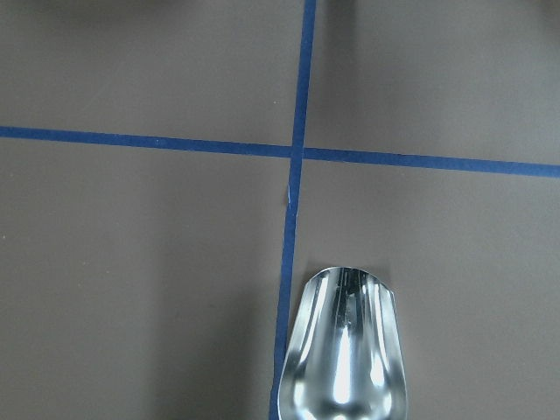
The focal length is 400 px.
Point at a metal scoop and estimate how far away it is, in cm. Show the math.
Pixel: (343, 374)
Edges: (290, 343), (398, 343)
Apparent span = 398 - 290 = 108 px
Real span ≈ 8.6 cm
Distance = focal length × real span / apparent span = 400 × 8.6 / 108 = 31.9 cm
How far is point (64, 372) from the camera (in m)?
0.363
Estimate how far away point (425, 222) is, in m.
0.339
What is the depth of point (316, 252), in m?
0.346
